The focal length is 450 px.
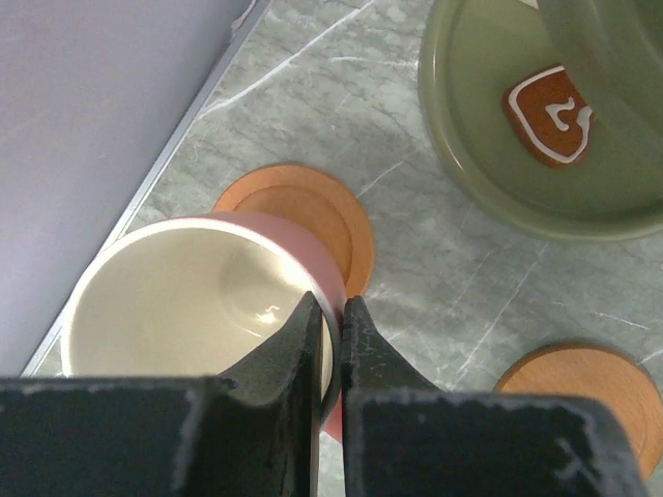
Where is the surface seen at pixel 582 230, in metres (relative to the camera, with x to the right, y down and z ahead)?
(0.120, -0.009, 0.207)

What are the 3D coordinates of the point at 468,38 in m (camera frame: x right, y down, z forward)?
(0.066, -0.101, 0.212)

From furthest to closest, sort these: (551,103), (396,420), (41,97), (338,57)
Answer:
(338,57)
(551,103)
(41,97)
(396,420)

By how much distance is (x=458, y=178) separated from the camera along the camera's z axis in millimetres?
218

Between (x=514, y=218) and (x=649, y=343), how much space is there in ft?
0.321

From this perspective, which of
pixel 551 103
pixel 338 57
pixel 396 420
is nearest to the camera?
pixel 396 420

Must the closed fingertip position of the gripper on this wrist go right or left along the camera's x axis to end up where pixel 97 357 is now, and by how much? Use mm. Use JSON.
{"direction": "left", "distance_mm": 72}

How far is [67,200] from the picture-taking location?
0.233m

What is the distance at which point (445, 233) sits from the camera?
0.228m

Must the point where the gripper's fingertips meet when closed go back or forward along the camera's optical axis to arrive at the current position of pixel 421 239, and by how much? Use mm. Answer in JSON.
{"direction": "forward", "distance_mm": 81}

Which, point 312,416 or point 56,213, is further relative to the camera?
point 56,213

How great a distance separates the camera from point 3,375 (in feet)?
0.890

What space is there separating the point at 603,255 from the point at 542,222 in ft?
0.136

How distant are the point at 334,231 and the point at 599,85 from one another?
152 mm

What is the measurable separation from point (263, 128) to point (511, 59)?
0.419 feet

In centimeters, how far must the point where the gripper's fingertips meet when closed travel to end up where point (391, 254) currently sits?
9.0

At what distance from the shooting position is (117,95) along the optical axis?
0.216m

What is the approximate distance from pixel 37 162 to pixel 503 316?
23.1cm

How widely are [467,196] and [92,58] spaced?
0.583 ft

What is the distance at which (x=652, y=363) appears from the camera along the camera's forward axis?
219mm

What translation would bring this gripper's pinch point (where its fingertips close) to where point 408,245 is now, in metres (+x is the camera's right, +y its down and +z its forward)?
(0.038, -0.020, 0.082)

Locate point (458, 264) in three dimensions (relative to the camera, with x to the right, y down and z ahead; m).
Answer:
(0.066, 0.008, 0.229)

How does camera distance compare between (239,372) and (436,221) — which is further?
(436,221)

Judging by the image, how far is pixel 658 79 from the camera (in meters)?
0.084

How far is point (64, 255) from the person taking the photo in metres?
0.254

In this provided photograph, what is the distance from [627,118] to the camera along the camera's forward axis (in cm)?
9.1
